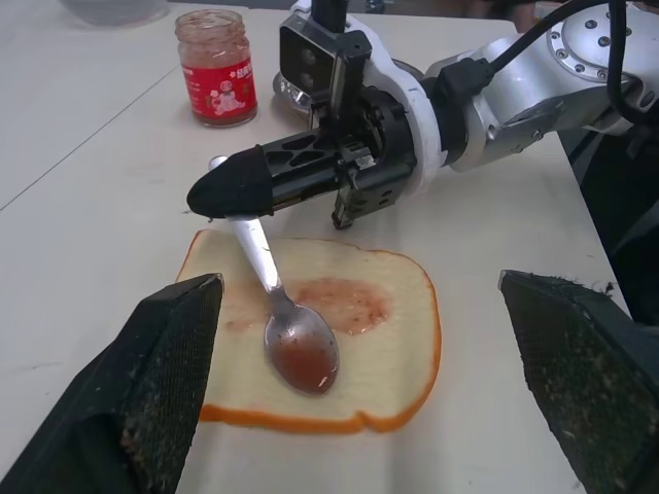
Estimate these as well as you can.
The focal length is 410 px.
**From where the camera is, is the point at <133, 29> the more distant one compared to the spoon at <275, 308>?**
yes

**how far away is the point at <30, 371> from the camera in this shot
Tell me briefly.**
The point at <30, 371> sits about 189 millimetres away.

**Would you say the point at <527, 171> lies more than 500 millimetres from where the camera is?**
no

**Is the point at <542, 61> set back farther from the camera than the point at <351, 402>?**
yes

**Depth estimate for the point at <428, 125>, please. Tell me briefly.**
Around 185 millimetres.

**Tell me the distance from the camera to the point at <224, 38>. Tell me briefly.**
Close to 305 millimetres.

